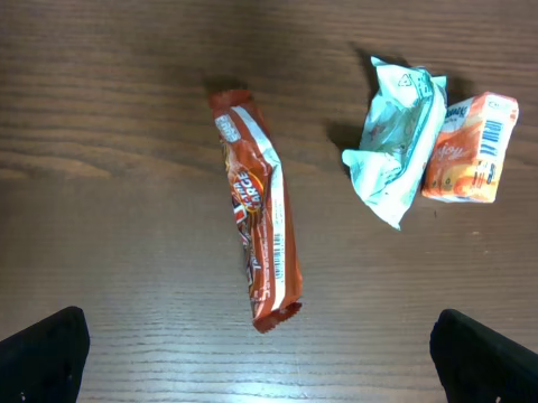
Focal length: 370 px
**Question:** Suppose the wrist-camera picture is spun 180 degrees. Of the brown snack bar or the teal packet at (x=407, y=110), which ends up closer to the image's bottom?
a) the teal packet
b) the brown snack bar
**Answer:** a) the teal packet

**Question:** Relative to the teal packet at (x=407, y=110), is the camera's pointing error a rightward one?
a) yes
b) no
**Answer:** b) no

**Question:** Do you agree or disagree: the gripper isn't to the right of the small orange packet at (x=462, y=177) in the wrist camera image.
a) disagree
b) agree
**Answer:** b) agree

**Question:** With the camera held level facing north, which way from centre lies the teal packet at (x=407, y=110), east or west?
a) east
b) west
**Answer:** a) east

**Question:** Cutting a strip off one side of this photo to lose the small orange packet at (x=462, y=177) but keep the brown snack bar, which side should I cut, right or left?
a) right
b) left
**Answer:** a) right

